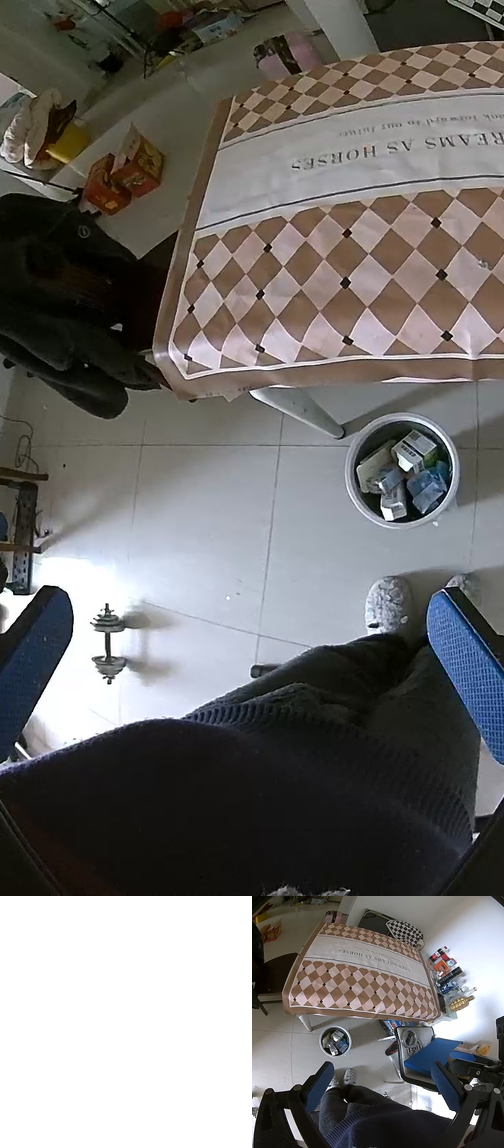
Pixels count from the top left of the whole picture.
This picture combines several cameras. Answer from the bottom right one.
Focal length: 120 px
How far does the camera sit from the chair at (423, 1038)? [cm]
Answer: Looks like 98 cm.
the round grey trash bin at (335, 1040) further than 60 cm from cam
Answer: yes
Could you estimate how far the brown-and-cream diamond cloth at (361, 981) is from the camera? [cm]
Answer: It's about 53 cm away.
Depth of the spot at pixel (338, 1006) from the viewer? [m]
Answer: Roughly 0.48 m.
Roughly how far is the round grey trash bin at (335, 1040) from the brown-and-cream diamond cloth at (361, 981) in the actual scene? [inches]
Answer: It's about 21 in.
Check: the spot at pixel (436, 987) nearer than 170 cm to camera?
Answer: yes
